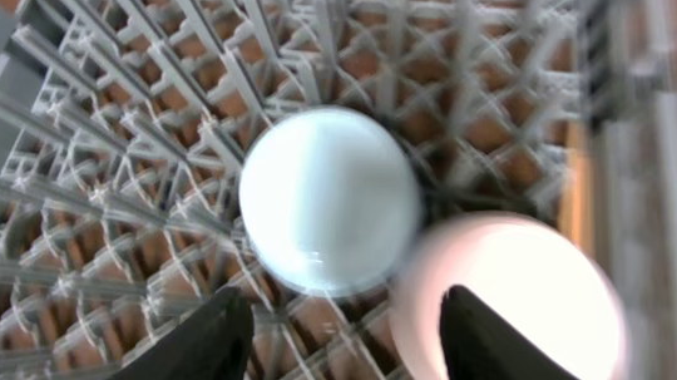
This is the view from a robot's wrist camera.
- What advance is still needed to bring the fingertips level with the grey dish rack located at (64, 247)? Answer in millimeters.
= 183
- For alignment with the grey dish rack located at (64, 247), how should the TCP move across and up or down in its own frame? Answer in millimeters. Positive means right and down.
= -214, 124
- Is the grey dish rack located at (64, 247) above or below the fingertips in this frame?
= above
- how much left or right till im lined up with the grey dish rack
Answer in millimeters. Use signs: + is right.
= -214
